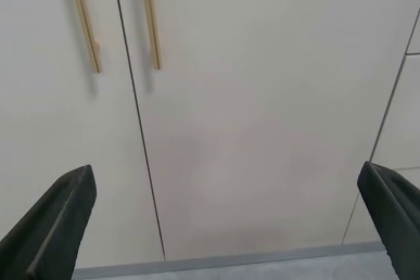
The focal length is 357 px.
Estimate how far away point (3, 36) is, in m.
0.443
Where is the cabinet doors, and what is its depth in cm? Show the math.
Location: (248, 112)
Endpoints: (143, 125), (378, 125)
Size in the image = 378 − 143 = 235 px
Real size ≈ 38.8 cm
Distance = focal length × real size ÷ size in the image = 357 × 38.8 ÷ 235 = 58.9 cm
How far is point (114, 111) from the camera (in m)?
0.527
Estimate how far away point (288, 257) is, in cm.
88.3
